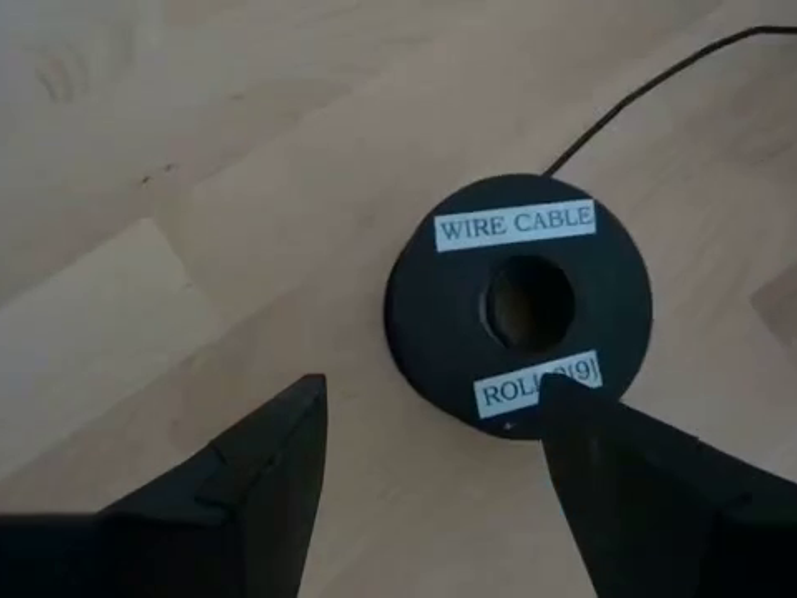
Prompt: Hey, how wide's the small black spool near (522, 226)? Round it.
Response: About 0.06m.

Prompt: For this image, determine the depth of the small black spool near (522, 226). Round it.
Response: The depth is 0.14m.

